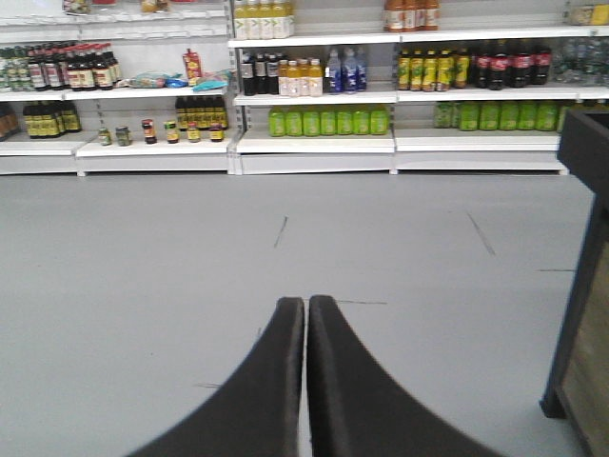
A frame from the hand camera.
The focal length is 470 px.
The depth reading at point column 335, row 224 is 2.16 m.
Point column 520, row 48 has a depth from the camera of 2.57 m.
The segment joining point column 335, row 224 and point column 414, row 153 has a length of 0.74 m.
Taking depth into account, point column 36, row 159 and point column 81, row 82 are 0.55 m apart.
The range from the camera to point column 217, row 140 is 2.80 m.
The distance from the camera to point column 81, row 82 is 2.69 m.
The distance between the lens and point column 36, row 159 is 2.83 m.
